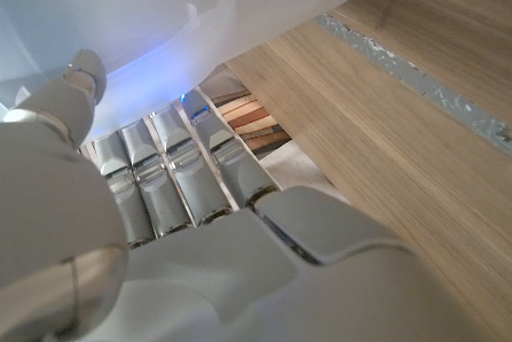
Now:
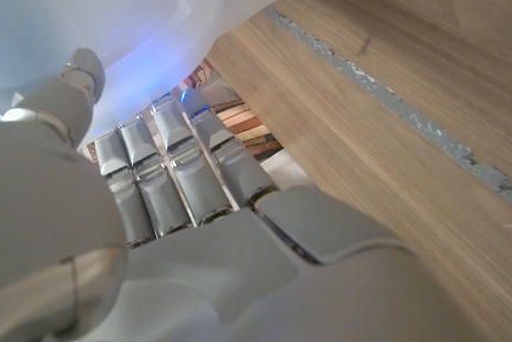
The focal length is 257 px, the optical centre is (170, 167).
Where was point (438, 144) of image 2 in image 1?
[466, 121]
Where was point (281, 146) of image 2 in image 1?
[289, 137]
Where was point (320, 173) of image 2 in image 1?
[330, 163]
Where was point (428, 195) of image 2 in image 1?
[452, 179]
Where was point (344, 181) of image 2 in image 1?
[356, 170]
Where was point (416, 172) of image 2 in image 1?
[439, 155]
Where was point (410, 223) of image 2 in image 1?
[430, 211]
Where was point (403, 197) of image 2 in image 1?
[423, 184]
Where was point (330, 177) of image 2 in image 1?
[341, 166]
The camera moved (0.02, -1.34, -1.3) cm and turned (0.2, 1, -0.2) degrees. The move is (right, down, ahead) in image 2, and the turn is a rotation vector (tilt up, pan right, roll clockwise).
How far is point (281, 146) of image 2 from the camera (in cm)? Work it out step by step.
Same point in image 1: (289, 137)
Lens distortion: small
With the camera's turn undone = (289, 137) rotated by (-0.2, -1, 0.2) degrees = (284, 139)
Shift in y = 139 - 146 = -7 px, too small to triangulate
Estimated depth ≈ 53.0 cm
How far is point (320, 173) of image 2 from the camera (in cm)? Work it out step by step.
Same point in image 1: (330, 163)
Lens distortion: small
With the camera's turn undone = (330, 163) rotated by (-0.2, -1, 0.2) degrees = (324, 164)
Shift in y = 164 - 173 = -9 px, too small to triangulate
Estimated depth ≈ 43.7 cm
